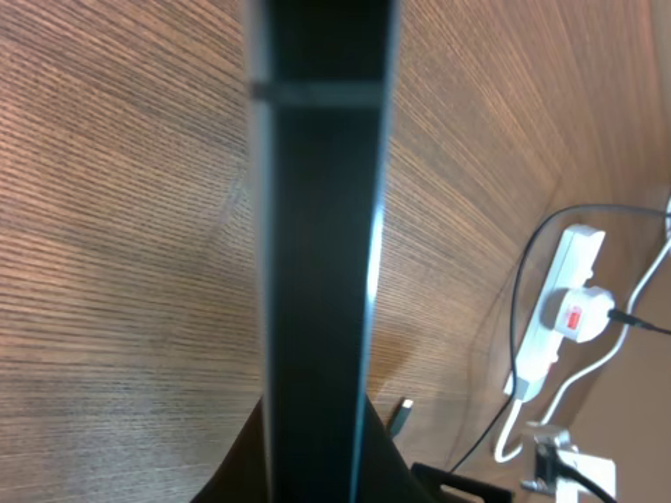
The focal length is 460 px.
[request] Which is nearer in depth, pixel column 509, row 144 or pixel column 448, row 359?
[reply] pixel column 509, row 144
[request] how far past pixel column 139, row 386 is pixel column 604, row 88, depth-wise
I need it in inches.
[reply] roughly 9 inches
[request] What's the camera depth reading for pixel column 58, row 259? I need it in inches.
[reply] roughly 6 inches
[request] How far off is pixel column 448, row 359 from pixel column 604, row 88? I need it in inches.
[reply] roughly 11 inches
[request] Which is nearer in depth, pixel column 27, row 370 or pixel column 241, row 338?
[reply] pixel column 27, row 370
